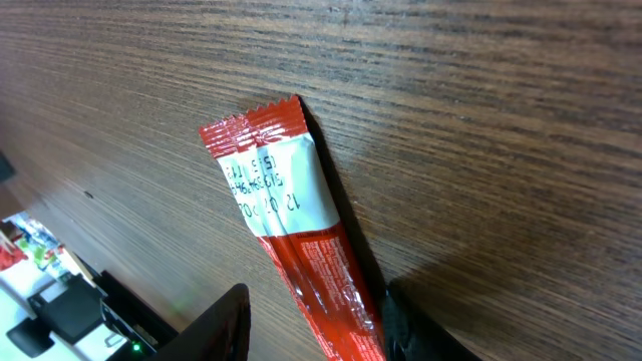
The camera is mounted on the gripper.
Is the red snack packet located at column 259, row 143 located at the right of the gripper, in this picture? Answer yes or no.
no
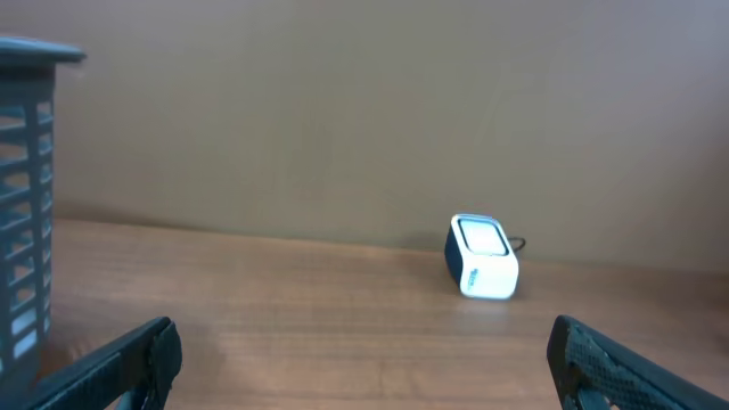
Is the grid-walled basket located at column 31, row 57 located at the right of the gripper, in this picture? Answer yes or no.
no
